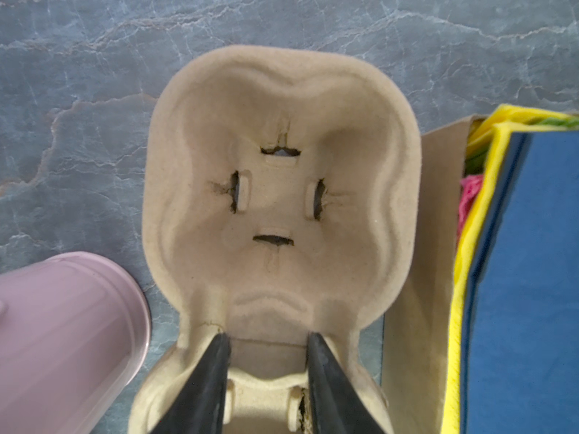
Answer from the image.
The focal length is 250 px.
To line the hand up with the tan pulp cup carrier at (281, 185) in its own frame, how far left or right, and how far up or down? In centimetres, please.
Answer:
right by 1.0, up by 3.8
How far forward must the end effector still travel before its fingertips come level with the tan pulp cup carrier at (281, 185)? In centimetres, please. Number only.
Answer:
6.4
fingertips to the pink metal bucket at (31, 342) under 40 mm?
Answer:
No.
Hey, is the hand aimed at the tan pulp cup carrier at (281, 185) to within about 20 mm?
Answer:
No.
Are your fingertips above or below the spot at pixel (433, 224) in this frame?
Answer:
Below.
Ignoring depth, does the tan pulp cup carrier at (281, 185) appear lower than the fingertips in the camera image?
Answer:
No.
